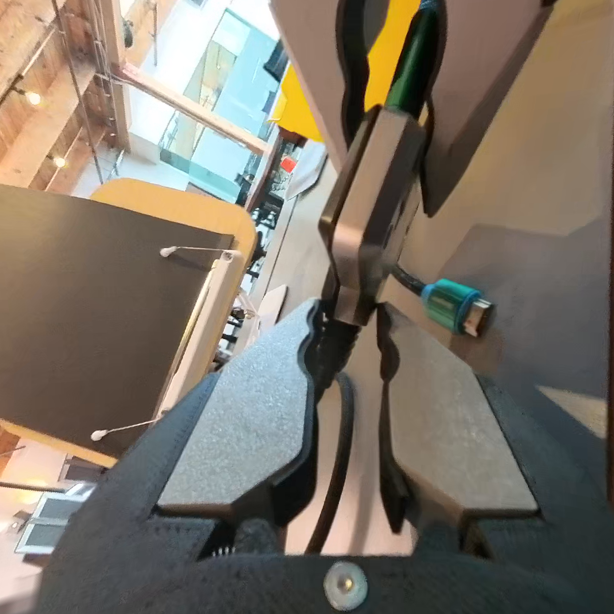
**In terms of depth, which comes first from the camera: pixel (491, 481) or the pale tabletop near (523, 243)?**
pixel (491, 481)

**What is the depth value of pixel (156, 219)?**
49.7 cm

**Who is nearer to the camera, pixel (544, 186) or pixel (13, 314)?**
pixel (544, 186)

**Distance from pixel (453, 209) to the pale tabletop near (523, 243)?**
6.6 cm

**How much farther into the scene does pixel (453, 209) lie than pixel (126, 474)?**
12.2 cm

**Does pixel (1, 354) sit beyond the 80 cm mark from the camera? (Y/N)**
N

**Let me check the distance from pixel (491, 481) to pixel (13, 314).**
59.8 cm

